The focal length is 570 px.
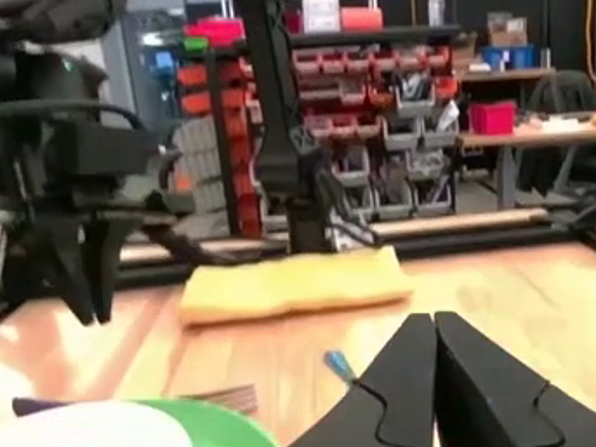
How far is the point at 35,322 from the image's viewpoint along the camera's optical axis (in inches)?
26.56

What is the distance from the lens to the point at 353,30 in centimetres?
221.9

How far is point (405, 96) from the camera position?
219.9cm

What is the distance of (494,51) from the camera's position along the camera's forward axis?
4091mm

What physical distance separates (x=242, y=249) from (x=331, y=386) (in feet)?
1.140

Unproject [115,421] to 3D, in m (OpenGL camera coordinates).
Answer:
(-0.101, -0.111, -0.329)

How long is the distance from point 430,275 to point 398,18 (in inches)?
148.94

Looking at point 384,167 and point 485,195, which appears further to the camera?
point 485,195

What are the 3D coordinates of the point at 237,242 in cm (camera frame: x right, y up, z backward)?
(-8.1, -2.7, -80.6)

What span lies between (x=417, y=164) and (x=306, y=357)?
72.44 inches

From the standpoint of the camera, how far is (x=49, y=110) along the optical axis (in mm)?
423

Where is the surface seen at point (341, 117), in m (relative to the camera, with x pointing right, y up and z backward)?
(0.183, 0.426, -2.277)

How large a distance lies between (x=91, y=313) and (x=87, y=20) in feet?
0.708

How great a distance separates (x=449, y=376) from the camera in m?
0.081

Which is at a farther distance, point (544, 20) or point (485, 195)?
point (544, 20)

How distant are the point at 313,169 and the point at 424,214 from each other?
1.647 metres

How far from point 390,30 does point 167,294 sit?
178.2cm

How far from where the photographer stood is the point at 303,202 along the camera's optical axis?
721 millimetres

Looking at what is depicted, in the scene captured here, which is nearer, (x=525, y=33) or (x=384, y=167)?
(x=384, y=167)

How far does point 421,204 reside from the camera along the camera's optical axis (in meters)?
2.319

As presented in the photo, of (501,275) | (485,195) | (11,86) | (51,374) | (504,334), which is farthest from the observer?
(485,195)

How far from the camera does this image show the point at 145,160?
417 mm

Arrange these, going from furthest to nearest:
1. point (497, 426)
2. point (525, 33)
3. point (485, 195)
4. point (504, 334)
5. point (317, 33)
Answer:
1. point (525, 33)
2. point (485, 195)
3. point (317, 33)
4. point (504, 334)
5. point (497, 426)
